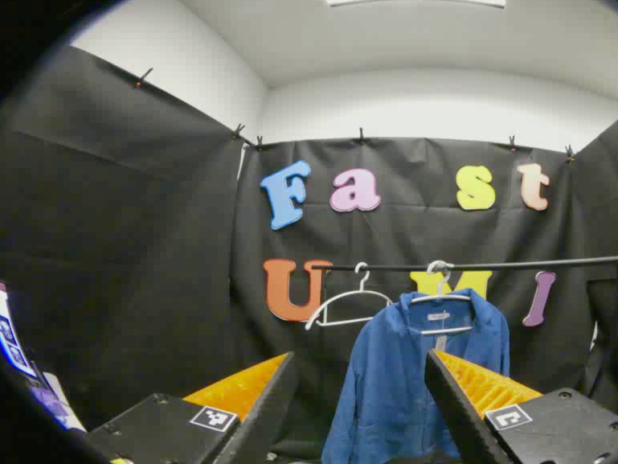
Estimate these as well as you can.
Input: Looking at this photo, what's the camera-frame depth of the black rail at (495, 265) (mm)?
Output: ~380 millimeters
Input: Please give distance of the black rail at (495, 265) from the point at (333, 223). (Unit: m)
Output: ~0.714 meters
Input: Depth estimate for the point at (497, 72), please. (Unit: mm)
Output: ~1266 millimeters
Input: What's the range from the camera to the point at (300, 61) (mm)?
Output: ~1737 millimeters
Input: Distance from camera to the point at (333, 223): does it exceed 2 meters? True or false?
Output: False
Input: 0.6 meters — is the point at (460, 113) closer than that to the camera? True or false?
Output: False
